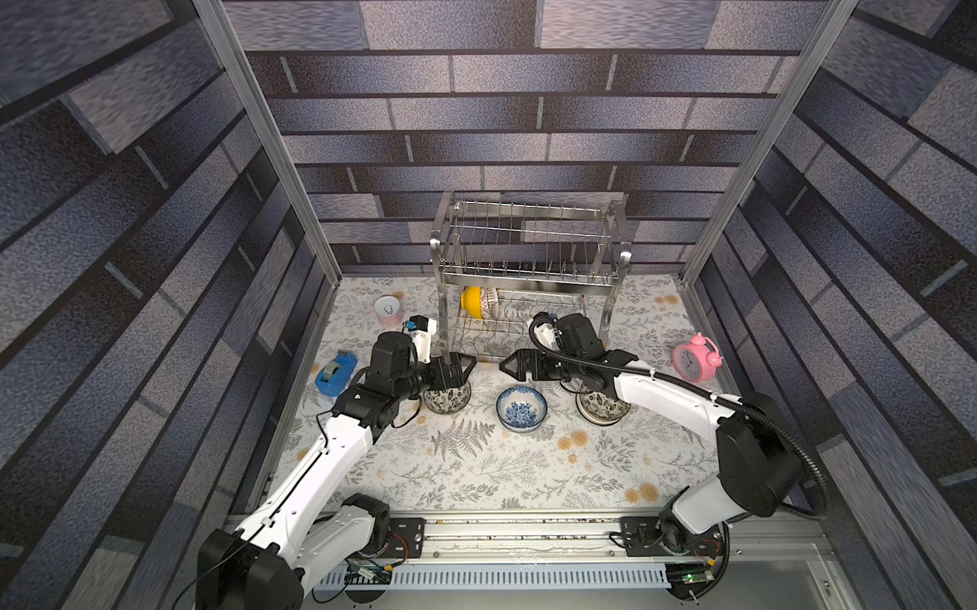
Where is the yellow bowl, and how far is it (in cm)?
(471, 298), 102.8 cm
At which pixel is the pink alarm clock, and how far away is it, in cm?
(697, 360), 91.8 cm
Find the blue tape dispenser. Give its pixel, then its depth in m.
(338, 373), 0.960 m
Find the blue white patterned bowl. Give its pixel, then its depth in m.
(520, 409), 0.905 m
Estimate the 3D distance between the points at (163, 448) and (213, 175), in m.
0.511
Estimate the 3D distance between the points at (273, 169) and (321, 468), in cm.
80.2
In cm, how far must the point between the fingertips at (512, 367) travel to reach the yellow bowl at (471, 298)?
26.3
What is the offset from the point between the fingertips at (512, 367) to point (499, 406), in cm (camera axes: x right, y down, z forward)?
-2.9, 9.9, 3.3
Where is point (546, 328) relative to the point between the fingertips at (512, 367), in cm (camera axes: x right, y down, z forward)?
6.9, -9.3, -5.6
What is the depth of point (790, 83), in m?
0.806
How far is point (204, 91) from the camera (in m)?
0.713
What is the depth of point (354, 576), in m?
0.733
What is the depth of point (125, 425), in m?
0.557
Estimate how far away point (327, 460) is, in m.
0.483
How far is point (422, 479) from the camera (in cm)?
83.3
